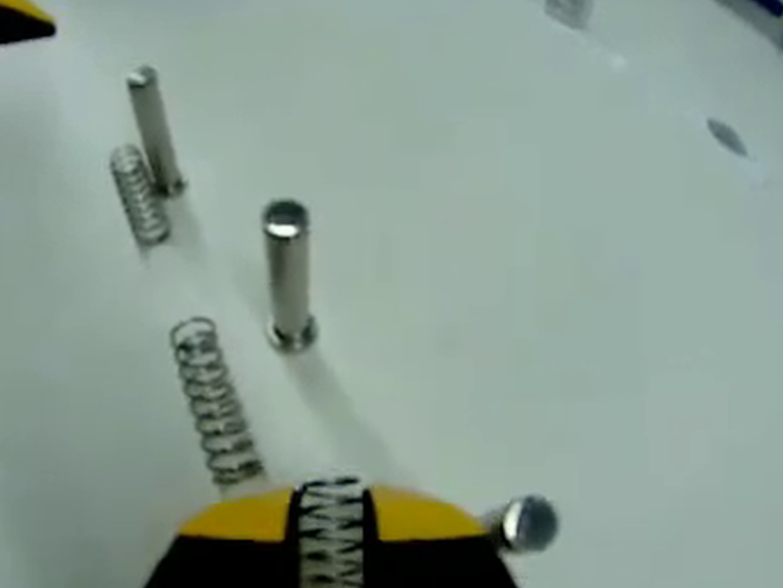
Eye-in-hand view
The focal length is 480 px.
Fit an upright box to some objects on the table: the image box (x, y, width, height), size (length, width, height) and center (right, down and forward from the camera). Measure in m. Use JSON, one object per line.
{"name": "silver metal pin", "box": [262, 200, 55, 151], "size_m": [0.012, 0.011, 0.059], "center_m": [-0.029, -0.001, 0.136]}

